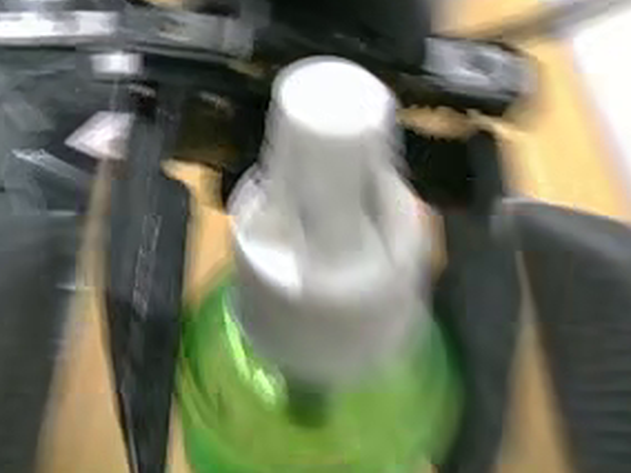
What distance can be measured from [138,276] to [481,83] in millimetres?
76

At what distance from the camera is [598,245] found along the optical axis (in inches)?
3.62

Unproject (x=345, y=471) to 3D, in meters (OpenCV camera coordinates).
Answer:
(0.004, 0.031, 0.121)

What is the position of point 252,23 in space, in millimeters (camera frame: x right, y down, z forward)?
(-12, -41, 165)

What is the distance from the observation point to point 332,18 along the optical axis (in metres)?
0.165

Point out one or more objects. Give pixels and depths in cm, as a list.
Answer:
- capped bottle (318, 356): 10.8 cm

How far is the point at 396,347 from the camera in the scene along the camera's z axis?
11.1cm

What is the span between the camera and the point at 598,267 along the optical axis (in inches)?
3.52

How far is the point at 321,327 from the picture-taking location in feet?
0.339

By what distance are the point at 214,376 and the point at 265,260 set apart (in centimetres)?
2.9

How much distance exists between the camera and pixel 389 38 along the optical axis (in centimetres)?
16.4

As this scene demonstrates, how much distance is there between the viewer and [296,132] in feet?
0.286

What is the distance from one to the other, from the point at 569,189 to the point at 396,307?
426 mm

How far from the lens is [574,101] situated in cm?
56.6
